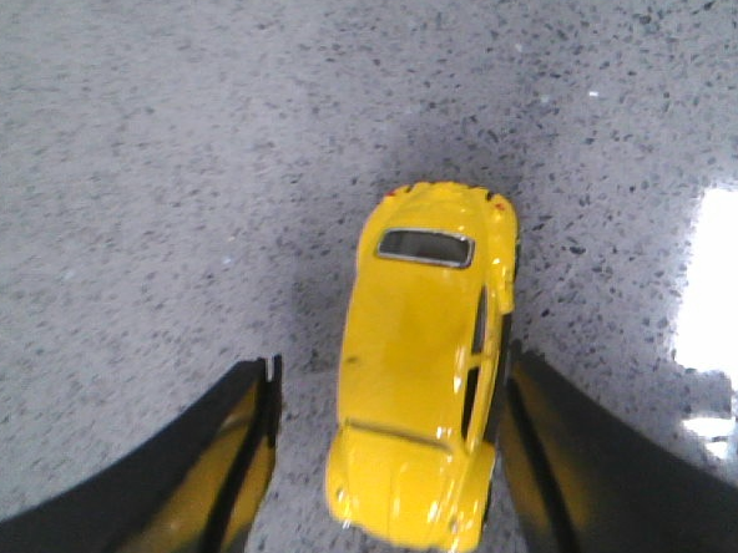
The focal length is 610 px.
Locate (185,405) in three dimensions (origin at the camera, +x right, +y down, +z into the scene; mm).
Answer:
(-68, 48, 232)

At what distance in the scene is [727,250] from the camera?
0.174 metres

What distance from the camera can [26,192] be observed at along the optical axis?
25.8 cm

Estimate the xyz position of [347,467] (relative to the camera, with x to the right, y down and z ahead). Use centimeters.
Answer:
(-0.6, 4.9, 16.0)

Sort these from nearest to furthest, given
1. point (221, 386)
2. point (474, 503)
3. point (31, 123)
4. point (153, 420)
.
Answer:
point (221, 386) < point (474, 503) < point (153, 420) < point (31, 123)

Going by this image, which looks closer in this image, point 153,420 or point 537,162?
point 537,162

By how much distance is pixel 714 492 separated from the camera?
0.070 m

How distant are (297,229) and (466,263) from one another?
0.082m

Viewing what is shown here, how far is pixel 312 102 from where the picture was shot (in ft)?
0.711

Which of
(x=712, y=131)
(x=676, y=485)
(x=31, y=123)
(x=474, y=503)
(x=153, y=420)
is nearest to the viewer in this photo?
(x=676, y=485)

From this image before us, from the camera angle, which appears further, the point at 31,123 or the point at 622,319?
the point at 31,123

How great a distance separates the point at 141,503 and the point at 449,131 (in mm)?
158

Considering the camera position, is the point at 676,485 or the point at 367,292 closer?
the point at 676,485

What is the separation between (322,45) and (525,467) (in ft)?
0.542

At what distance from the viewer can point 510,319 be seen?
0.164 meters

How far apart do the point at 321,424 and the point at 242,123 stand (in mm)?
112

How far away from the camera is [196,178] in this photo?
23.2cm

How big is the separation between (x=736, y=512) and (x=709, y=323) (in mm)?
124

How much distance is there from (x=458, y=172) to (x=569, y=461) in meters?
0.128

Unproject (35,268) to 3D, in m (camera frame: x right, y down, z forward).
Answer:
(-0.136, -0.003, 0.256)

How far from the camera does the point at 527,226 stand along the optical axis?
192mm

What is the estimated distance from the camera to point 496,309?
0.158m

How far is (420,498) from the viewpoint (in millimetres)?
153
